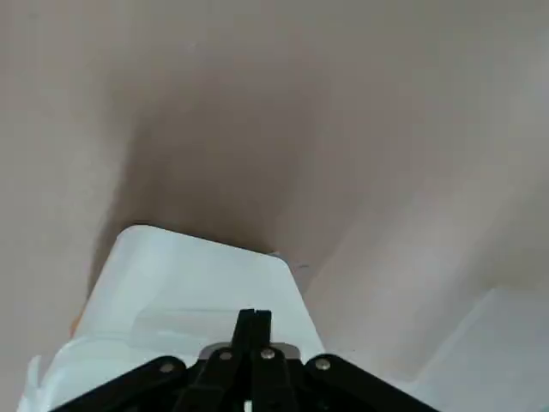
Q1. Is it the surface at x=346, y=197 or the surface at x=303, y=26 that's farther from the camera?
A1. The surface at x=346, y=197

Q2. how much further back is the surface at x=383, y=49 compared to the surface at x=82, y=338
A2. 0.063 m

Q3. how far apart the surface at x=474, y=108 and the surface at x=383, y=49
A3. 0.087 m

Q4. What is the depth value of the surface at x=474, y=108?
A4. 0.238 m

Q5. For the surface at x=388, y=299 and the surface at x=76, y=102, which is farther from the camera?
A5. The surface at x=388, y=299

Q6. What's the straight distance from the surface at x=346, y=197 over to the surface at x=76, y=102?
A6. 0.189 m

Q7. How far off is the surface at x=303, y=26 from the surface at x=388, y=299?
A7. 0.257 m

